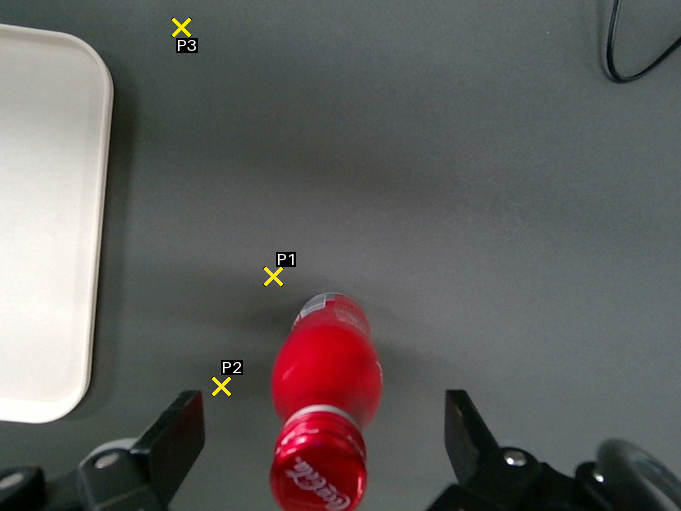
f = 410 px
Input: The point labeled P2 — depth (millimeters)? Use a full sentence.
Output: From the lens, the point labeled P2 is about 288 mm away.
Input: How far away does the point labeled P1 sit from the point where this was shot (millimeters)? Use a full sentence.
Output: The distance between the lens and the point labeled P1 is 286 mm.
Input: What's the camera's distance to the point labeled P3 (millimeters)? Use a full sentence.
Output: The point labeled P3 has a depth from the camera of 276 mm.
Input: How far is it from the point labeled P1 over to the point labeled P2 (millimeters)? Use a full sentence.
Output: Measured point to point, the point labeled P1 and the point labeled P2 are 87 mm apart.
